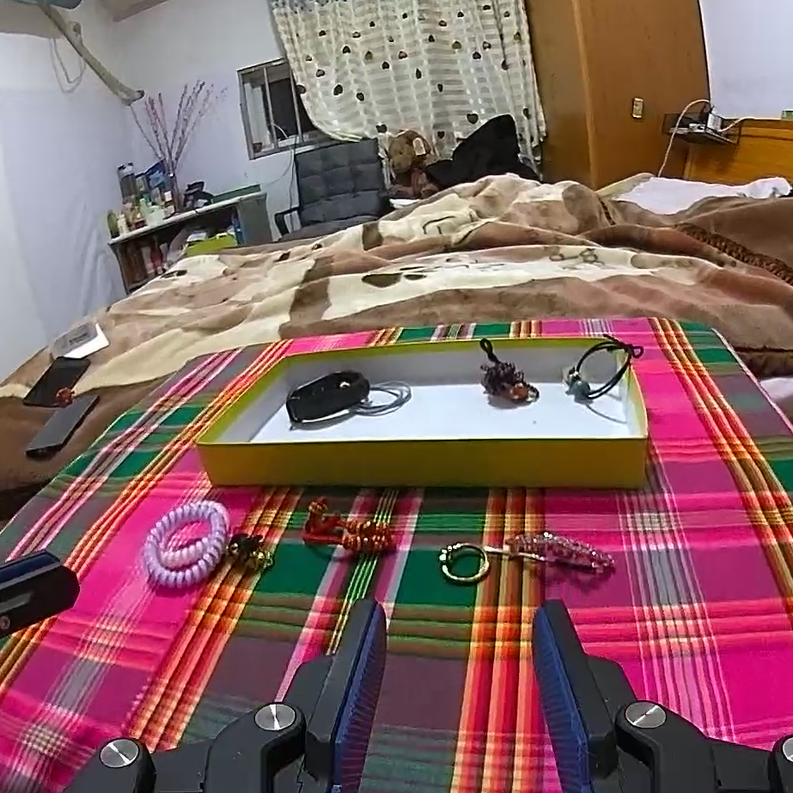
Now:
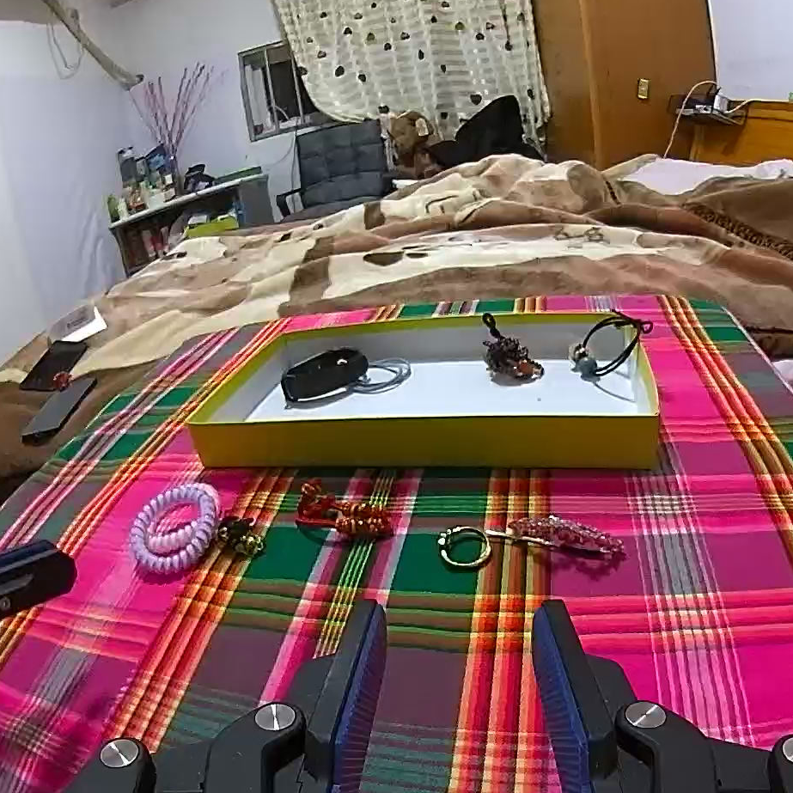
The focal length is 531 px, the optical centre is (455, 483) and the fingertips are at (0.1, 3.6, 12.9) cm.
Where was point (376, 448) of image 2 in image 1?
[379, 468]
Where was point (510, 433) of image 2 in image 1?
[506, 454]
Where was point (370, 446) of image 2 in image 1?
[373, 466]
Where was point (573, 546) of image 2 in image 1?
[566, 561]
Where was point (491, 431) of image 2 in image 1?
[488, 453]
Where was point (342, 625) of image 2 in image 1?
[345, 631]
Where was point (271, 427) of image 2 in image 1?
[277, 448]
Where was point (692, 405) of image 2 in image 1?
[680, 427]
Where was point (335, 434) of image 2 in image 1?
[339, 455]
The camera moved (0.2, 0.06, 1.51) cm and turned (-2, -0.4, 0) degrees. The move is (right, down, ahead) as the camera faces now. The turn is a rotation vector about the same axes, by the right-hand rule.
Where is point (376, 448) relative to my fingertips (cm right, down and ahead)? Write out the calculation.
Match in image 1: (379, 468)
Lens distortion: small
With the camera's turn undone = (379, 468) rotated by (2, 0.4, 0) degrees = (383, 449)
Parallax in x = 383 - 376 = 7 px, too small to triangulate
Depth by eye ≈ 28.8 cm
Right of the camera = (x - centre x) × depth / focal length = (376 - 455) × 28.8 / 531 = -4.3 cm
Down from the camera = (y - centre y) × depth / focal length = (448 - 483) × 28.8 / 531 = -1.9 cm
From the fingertips = (right, down, depth) - fingertips = (-4.3, -1.9, 28.8) - (0.1, 3.6, 12.9) = (-4.4, -5.5, 15.9) cm
Is that point where the fingertips would close? no
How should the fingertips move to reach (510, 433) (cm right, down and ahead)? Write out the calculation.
Match in image 1: (506, 454)
Lens distortion: small
With the camera's turn undone = (506, 454) rotated by (2, 0.4, 0) degrees = (510, 435)
Parallax in y = 435 - 433 = 2 px, too small to triangulate
Depth by eye ≈ 26.7 cm
Right of the camera = (x - centre x) × depth / focal length = (510 - 455) × 26.7 / 531 = 2.8 cm
Down from the camera = (y - centre y) × depth / focal length = (433 - 483) × 26.7 / 531 = -2.5 cm
From the fingertips = (right, down, depth) - fingertips = (2.8, -2.5, 26.7) - (0.1, 3.6, 12.9) = (2.7, -6.1, 13.8) cm
Is that point where the fingertips would close? no
